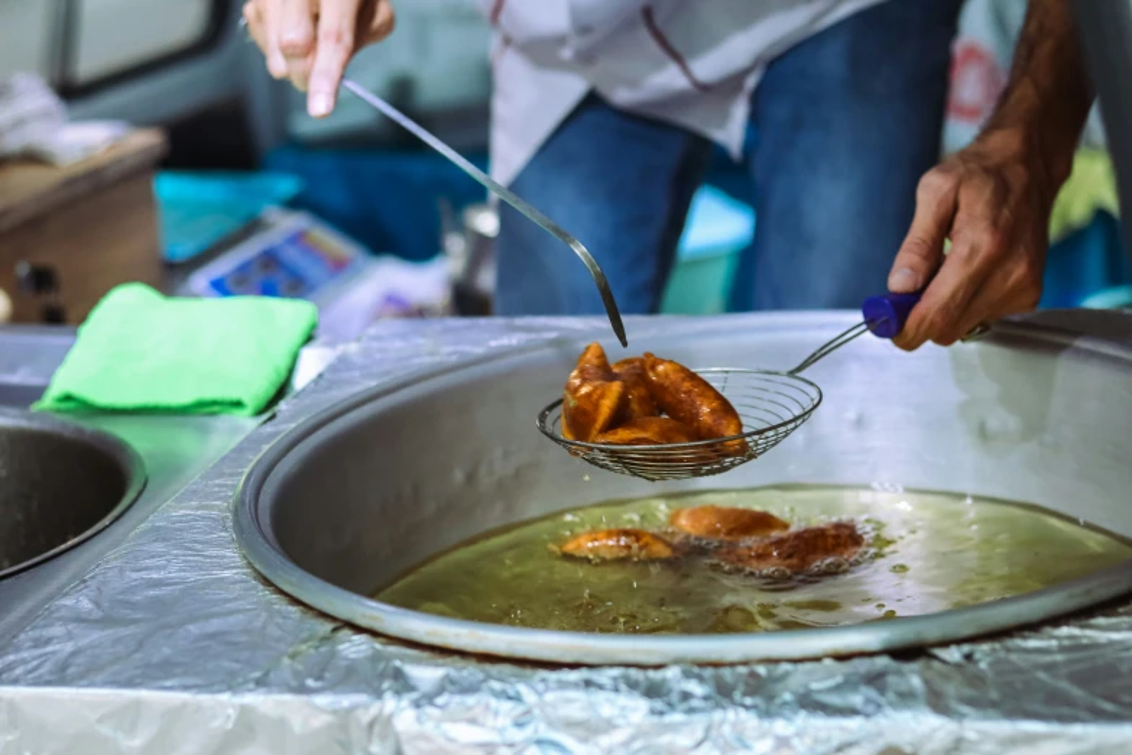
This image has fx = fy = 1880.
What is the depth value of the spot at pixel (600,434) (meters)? Roughly 1.251 m.
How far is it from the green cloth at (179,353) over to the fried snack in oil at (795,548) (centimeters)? The distance is about 51.6 cm.
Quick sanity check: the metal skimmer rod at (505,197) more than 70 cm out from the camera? Yes.
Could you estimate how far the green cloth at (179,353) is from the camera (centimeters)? I'd say 147.6 cm.
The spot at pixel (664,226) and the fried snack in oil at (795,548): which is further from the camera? The spot at pixel (664,226) sits farther back.
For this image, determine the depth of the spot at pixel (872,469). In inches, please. The depth is 56.5 in.
